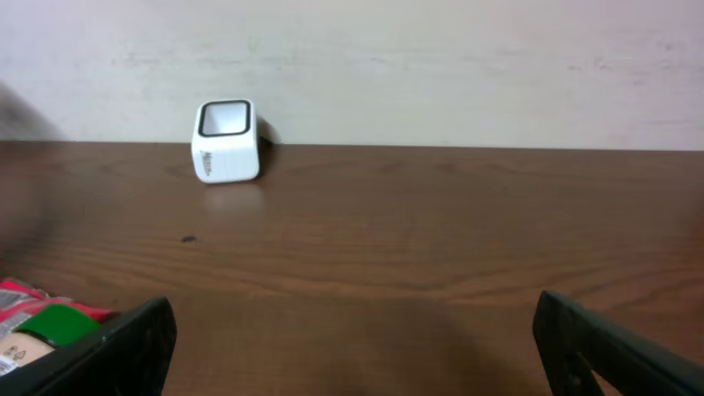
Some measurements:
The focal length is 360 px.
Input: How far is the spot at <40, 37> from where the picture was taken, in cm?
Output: 57.2 centimeters
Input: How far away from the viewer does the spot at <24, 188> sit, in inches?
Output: 20.0 inches
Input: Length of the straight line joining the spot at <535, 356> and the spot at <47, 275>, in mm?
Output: 449 millimeters
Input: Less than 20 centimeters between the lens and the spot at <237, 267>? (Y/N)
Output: N
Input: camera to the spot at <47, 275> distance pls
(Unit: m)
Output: 0.351 meters
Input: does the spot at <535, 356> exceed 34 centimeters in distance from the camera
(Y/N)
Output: N
